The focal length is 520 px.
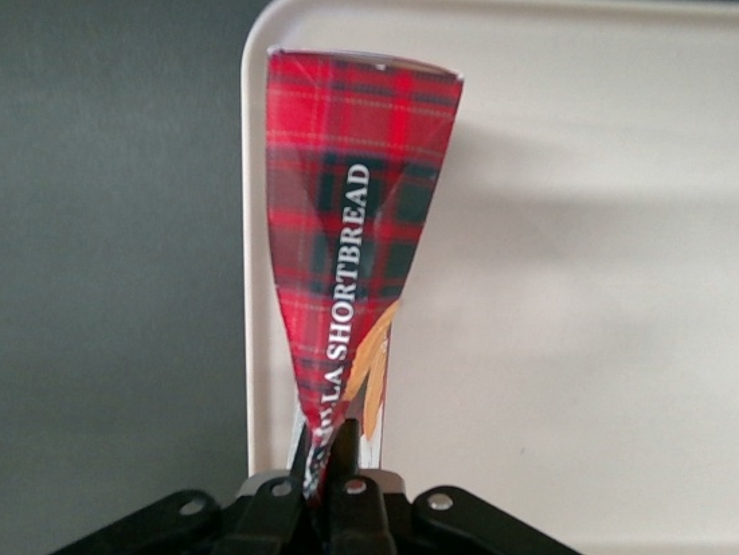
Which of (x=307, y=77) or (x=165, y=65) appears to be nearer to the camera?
(x=307, y=77)

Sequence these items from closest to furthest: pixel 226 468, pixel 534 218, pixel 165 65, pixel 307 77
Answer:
pixel 307 77 → pixel 165 65 → pixel 534 218 → pixel 226 468

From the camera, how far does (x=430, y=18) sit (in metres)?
0.21

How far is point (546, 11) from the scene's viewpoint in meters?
0.21

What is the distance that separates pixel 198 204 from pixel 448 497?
0.544ft

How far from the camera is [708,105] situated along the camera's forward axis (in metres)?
0.22

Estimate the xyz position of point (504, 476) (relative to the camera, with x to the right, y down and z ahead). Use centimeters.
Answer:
(6.8, 10.0, 26.1)

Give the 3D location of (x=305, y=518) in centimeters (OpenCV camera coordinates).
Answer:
(-1.4, 5.2, 11.1)

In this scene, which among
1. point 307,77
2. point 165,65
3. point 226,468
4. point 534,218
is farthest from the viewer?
point 226,468

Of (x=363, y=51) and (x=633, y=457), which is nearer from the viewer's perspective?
(x=363, y=51)

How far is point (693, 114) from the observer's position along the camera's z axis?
224 millimetres

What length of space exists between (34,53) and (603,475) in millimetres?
322

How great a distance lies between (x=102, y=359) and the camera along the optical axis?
238 mm

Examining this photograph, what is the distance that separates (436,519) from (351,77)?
0.09 metres

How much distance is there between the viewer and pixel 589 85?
8.61 inches

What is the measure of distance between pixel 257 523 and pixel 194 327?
0.15 metres

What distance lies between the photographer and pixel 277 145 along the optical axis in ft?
0.36

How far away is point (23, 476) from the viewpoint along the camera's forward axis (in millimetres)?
250

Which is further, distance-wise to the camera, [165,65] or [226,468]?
[226,468]

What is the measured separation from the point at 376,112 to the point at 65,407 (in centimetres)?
22.1

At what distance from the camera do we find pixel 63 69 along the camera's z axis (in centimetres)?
20.9

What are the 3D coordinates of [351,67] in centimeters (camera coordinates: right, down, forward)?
(-0.4, -4.2, 10.3)

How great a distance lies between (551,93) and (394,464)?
185mm
